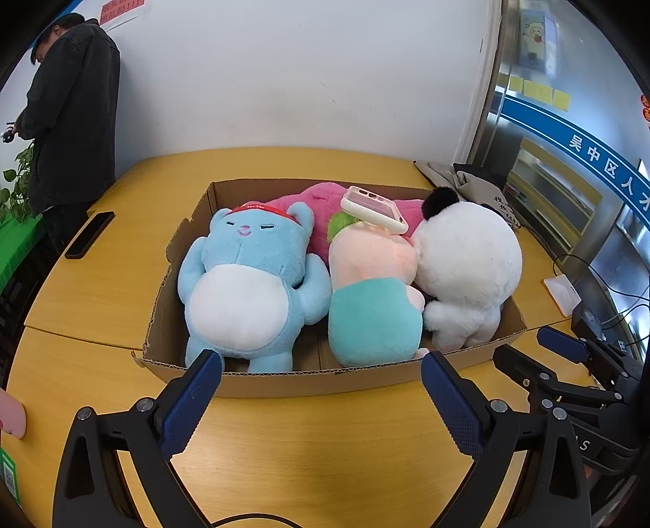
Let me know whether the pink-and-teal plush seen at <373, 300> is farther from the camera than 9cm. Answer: Yep.
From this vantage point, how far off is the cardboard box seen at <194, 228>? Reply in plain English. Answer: About 32.3cm.
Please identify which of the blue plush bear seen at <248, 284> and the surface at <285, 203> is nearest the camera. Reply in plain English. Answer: The closer one is the blue plush bear seen at <248, 284>.
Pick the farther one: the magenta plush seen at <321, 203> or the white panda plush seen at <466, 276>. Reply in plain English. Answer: I think the magenta plush.
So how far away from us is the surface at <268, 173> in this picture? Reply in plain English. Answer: I'd estimate 62.5cm.
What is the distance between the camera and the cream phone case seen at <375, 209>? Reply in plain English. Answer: Looks like 24.0cm.
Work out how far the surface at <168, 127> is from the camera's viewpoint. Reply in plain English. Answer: That's 67.0cm.
